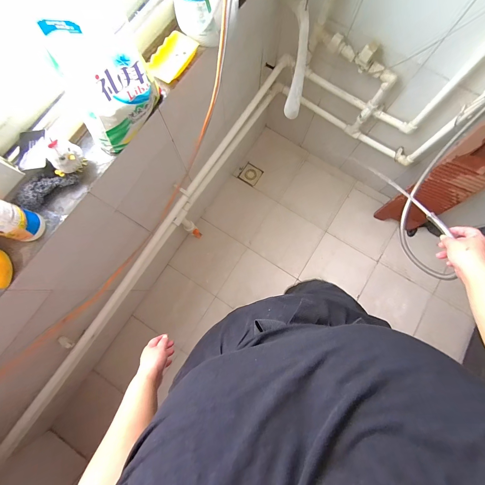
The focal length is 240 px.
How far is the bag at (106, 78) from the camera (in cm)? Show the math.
Edges: (41, 17), (119, 152)
Physical span ≈ 28.3 cm
Span in the image = √((119 - 41)² + (152 - 17)²) = 156 px
Distance from the camera = focal length × physical span / span in the image = 240 × 28.3 / 156 = 43.5 cm
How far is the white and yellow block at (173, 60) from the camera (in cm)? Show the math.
Edges: (188, 36), (156, 79)
Physical span ≈ 12.8 cm
Span in the image = √((188 - 156)² + (79 - 36)²) = 54 px
Distance from the camera = focal length × physical span / span in the image = 240 × 12.8 / 54 = 56.9 cm
